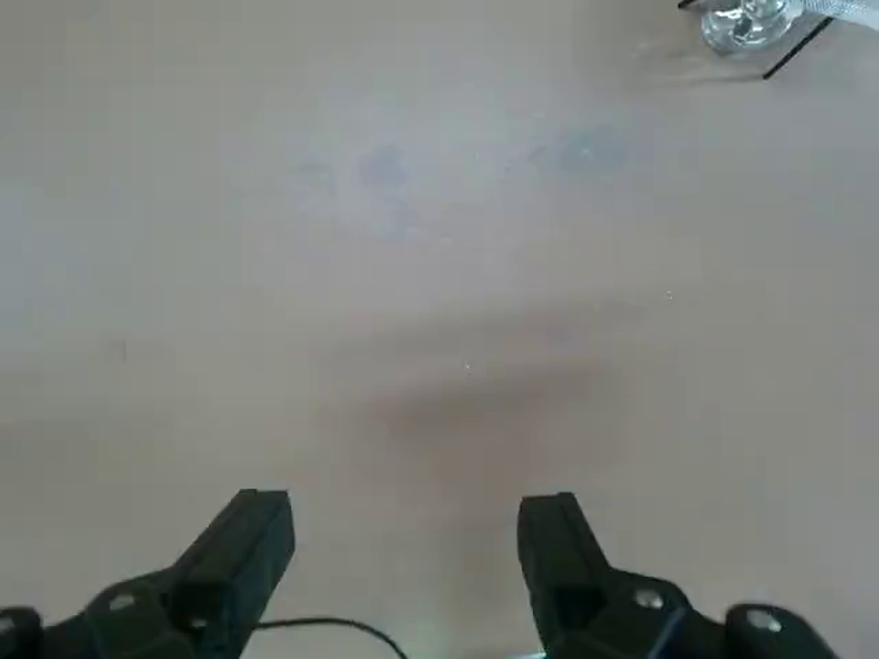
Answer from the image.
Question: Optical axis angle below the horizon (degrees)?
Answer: About 79°.

